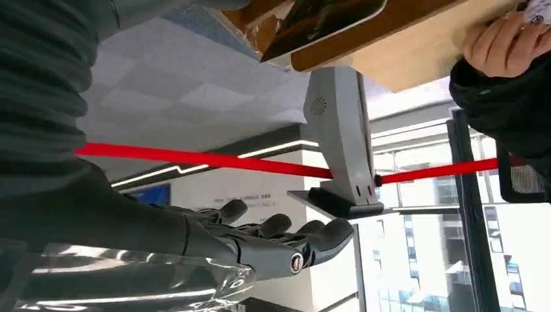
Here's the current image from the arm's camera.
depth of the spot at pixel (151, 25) roughly 1518 mm
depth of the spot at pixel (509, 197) roughly 810 mm
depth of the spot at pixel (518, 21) roughly 338 mm
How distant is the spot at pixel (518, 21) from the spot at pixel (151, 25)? roughly 1625 mm
